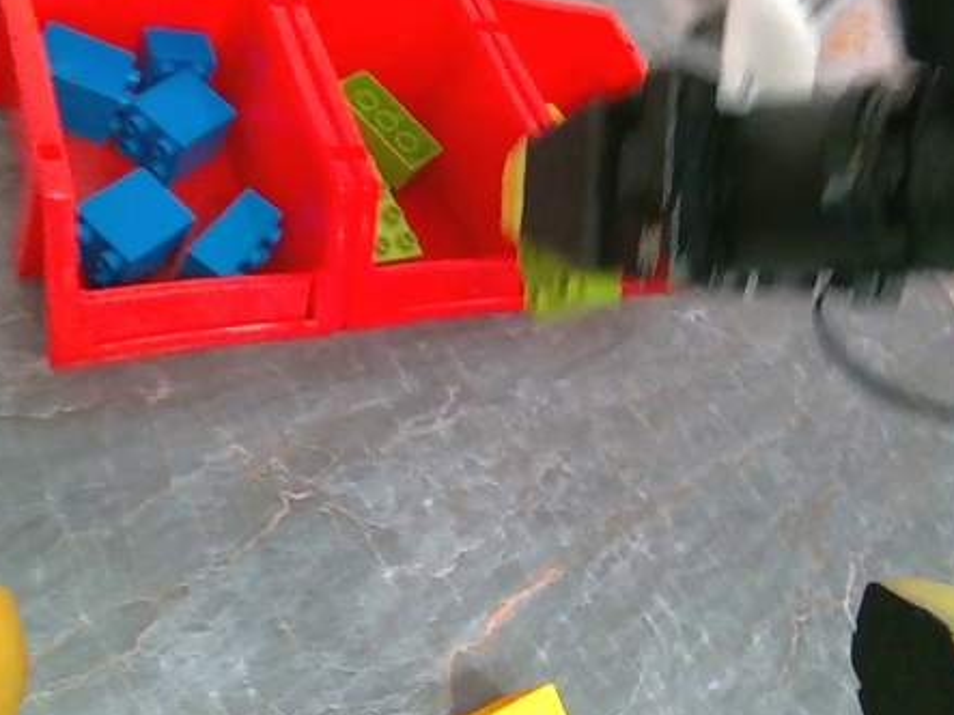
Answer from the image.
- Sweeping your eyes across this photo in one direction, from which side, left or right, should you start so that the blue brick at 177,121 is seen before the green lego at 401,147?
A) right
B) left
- B
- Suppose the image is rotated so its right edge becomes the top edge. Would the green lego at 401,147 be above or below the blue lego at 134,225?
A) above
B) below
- A
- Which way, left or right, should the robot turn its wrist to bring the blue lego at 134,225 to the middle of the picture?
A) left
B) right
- A
